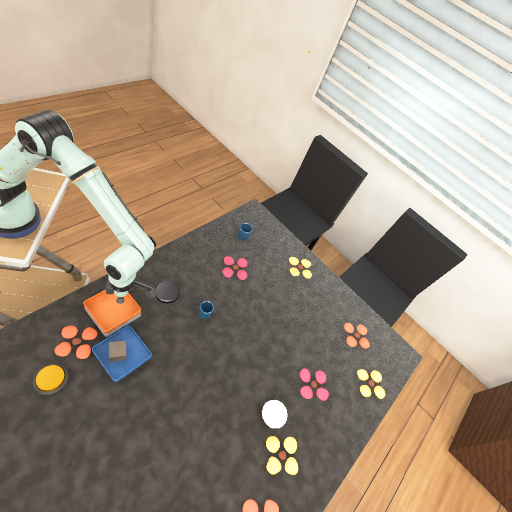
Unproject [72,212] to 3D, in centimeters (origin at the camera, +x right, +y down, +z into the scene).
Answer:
(-134.8, -32.0, 250.8)

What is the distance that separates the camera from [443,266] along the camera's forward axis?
6.651ft

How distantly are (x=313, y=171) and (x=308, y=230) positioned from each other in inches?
16.12

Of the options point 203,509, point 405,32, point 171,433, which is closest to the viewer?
point 203,509

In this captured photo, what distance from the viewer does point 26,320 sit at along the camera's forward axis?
130.0 cm

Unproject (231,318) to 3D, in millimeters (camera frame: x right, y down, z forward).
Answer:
(-111, 283, 1545)

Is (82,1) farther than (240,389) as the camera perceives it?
Yes

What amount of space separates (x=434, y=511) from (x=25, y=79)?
14.369 feet

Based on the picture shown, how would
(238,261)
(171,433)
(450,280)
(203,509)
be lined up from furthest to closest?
1. (450,280)
2. (238,261)
3. (171,433)
4. (203,509)

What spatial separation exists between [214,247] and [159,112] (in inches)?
93.54

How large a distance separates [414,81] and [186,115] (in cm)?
233.9

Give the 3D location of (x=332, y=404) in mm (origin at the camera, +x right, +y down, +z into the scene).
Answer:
(324, 628, 1444)

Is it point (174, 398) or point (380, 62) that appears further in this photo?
point (380, 62)

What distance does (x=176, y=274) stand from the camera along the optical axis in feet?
5.240

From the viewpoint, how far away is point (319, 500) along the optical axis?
48.21 inches

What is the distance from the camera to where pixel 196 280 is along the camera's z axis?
1.608 meters

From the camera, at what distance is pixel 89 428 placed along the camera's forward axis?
3.799 ft

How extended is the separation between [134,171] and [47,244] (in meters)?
0.962

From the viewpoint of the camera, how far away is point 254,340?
4.966ft

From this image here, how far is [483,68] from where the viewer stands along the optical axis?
176.2 cm

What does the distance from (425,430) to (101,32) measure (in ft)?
13.650

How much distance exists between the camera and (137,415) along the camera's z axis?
1220 mm
